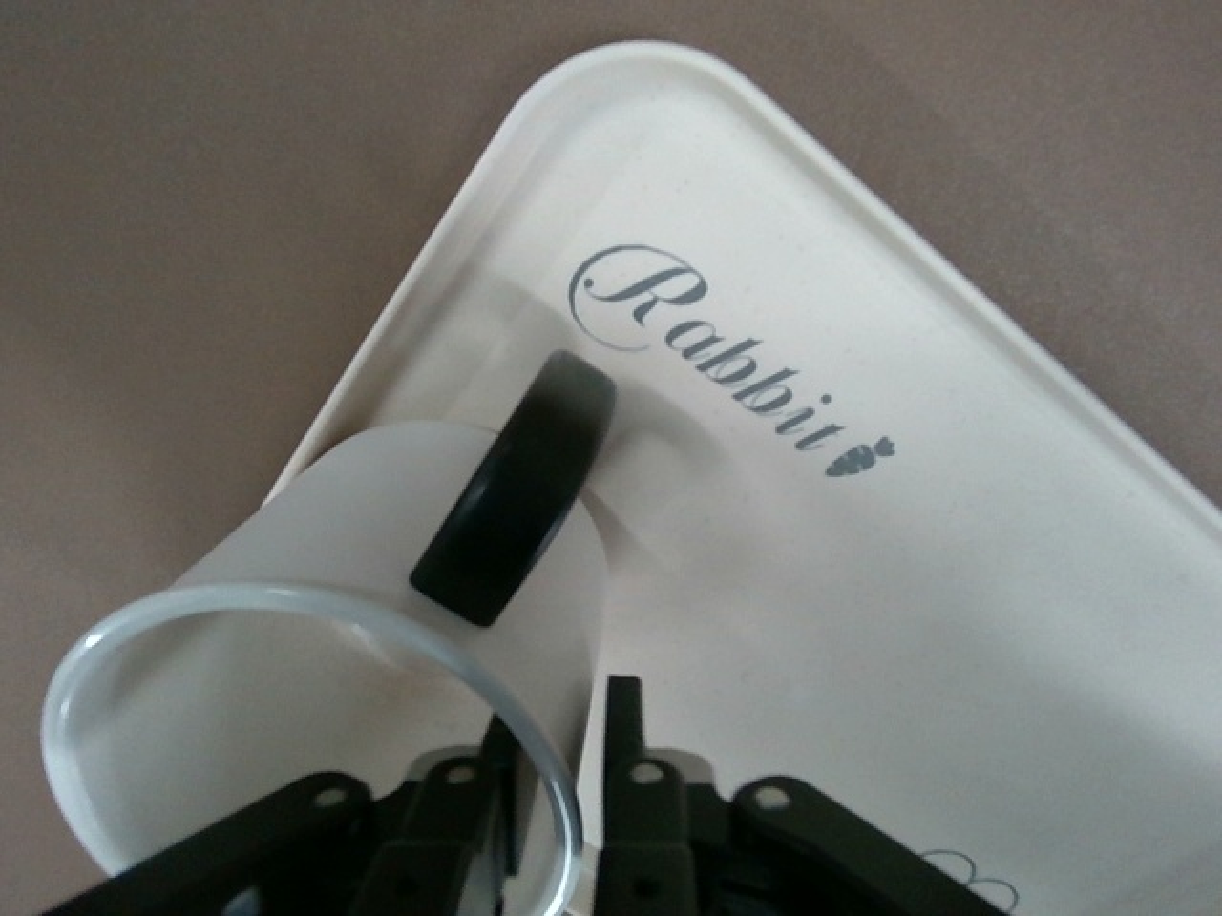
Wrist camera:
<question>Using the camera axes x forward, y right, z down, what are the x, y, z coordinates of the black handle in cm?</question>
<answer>(11.5, -1.8, 0.9)</answer>
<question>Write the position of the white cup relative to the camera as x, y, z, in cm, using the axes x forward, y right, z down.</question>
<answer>(18.9, -8.3, 5.0)</answer>
